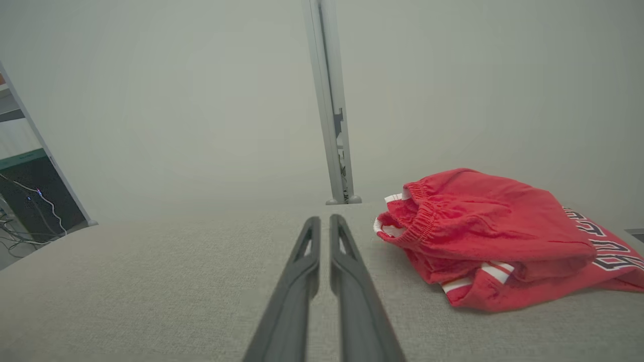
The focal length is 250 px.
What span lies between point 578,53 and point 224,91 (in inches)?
33.72

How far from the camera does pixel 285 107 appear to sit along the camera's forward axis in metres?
0.669

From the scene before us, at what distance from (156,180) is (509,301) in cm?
95.7

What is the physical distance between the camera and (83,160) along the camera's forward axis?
2.721 feet

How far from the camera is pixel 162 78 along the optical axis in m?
0.679

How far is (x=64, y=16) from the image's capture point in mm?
635

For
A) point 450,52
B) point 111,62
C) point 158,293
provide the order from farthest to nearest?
point 111,62, point 450,52, point 158,293

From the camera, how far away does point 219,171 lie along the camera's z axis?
0.777 meters

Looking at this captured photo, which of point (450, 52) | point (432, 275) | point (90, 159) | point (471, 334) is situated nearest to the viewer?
point (471, 334)

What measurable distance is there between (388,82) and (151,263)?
622 millimetres

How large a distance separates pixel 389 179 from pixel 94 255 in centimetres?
68.0

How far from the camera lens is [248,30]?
0.602 meters

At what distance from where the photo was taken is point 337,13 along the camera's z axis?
56.6 centimetres

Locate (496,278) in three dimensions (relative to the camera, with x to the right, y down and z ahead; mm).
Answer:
(143, 64, 199)

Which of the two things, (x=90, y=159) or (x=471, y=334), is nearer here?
(x=471, y=334)

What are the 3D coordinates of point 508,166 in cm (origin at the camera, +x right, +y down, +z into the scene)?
(50.1, -9.3, 65.0)

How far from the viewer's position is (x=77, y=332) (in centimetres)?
25.4

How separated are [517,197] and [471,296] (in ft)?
0.429

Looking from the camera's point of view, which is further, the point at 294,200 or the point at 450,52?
the point at 294,200

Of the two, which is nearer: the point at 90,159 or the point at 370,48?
the point at 370,48

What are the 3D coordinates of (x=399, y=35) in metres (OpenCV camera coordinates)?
(0.182, -0.386, 0.565)

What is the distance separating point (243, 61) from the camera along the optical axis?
0.634m

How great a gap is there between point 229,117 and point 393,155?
0.476 meters
